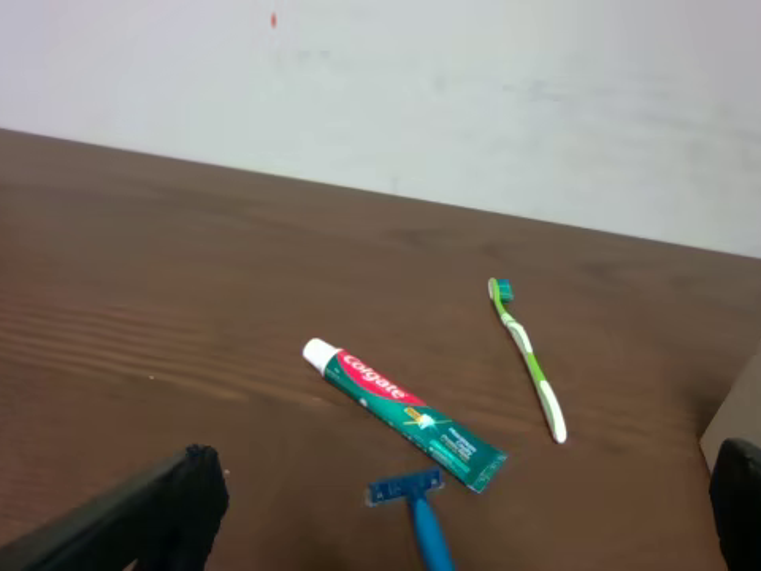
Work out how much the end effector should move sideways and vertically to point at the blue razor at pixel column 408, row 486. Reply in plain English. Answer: Translate 2.6cm left and 14.8cm down.
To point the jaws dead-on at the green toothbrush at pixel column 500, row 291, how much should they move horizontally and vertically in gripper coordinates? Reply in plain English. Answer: It's 3.8cm right and 13.0cm down in the gripper's frame.
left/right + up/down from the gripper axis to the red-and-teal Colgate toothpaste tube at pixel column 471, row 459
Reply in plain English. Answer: Go 0.9cm right and 14.5cm down.
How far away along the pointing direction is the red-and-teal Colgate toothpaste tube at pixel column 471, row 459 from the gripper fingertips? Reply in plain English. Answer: The red-and-teal Colgate toothpaste tube at pixel column 471, row 459: 14.9cm.
